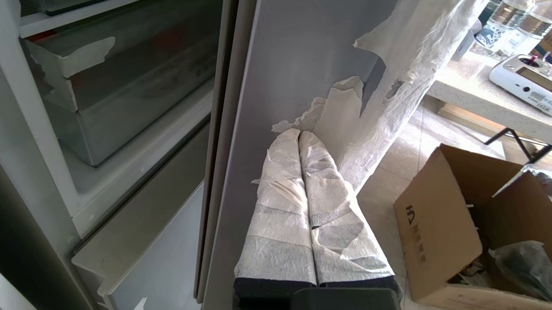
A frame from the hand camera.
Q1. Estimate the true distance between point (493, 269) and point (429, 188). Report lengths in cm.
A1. 41.4 centimeters

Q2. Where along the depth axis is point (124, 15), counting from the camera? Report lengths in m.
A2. 0.321 meters

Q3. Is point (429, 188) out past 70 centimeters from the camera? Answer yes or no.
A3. yes

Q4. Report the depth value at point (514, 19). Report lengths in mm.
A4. 777 millimeters

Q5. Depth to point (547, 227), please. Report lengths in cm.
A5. 114.8 centimeters

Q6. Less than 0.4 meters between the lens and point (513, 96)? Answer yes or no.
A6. no

